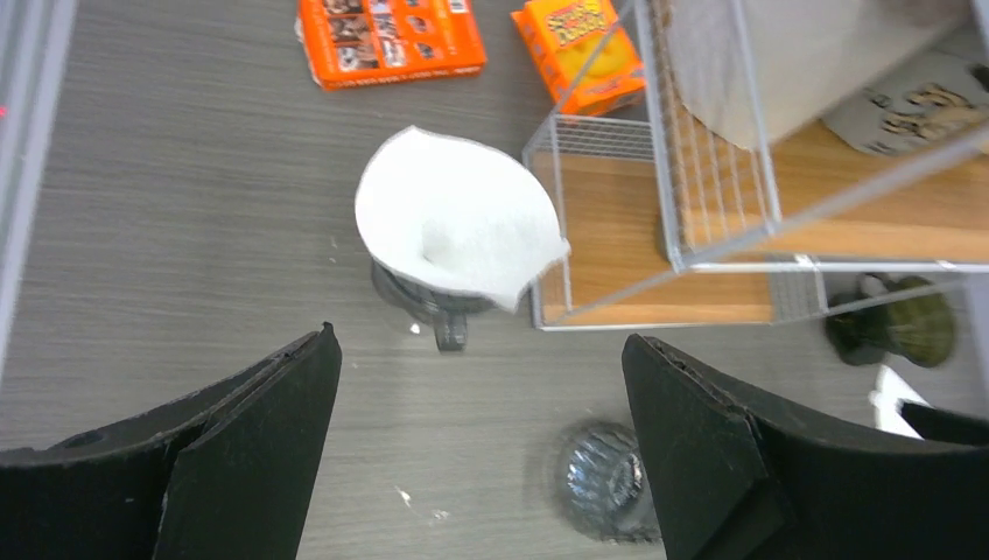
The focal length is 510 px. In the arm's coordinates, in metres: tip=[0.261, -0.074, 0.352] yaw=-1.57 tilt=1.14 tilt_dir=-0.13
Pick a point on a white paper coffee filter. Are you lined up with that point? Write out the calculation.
White paper coffee filter: pixel (457, 225)
Where the gripper would land, going straight down: (388, 388)
Error right in the image ≈ 0.014 m
Error up in the image ≈ 0.079 m
Image right, in the arm's axes = (cos(yaw), sin(yaw)) = (cos(-1.57), sin(-1.57)) = (0.001, -1.000)
Image up, in the arm's axes = (-sin(yaw), cos(yaw)) = (1.000, 0.001)
Move = error right × image right + error up × image up = 0.014 × (0.001, -1.000) + 0.079 × (1.000, 0.001) = (0.079, -0.014) m
Target = tip + move = (0.261, -0.074) + (0.079, -0.014) = (0.340, -0.088) m
Distance to move = √(0.079² + (-0.014)²) = 0.080 m
Lined up (within 0.02 m)? 0.080 ≥ 0.02, so no
